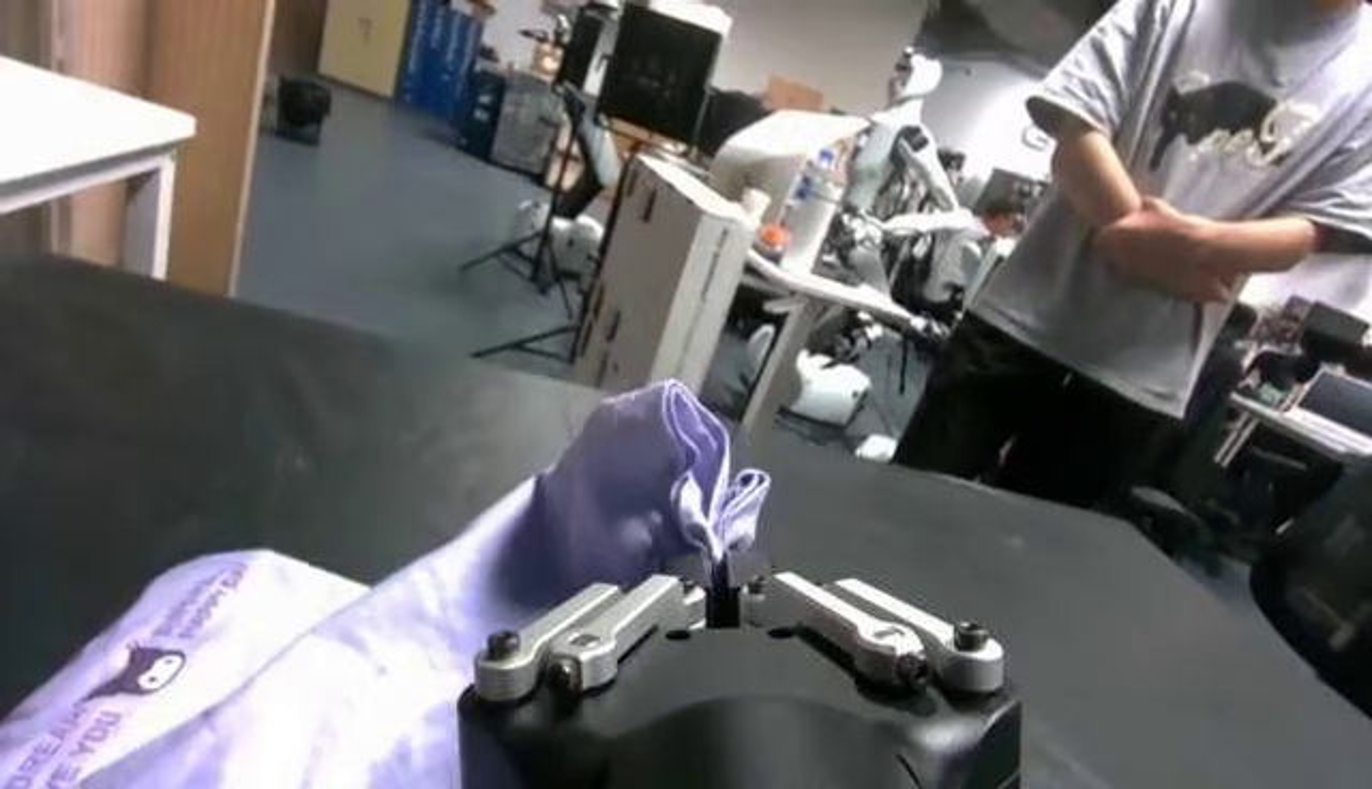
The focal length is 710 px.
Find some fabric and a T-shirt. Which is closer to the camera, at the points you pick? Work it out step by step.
Fabric: pixel (1002, 397), depth ≈ 119.9 cm
T-shirt: pixel (1223, 86), depth ≈ 99.7 cm
Comparison: 99.7 < 119.9
Answer: T-shirt
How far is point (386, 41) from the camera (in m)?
6.32
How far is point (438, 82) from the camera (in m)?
6.41
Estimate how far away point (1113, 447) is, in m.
1.15
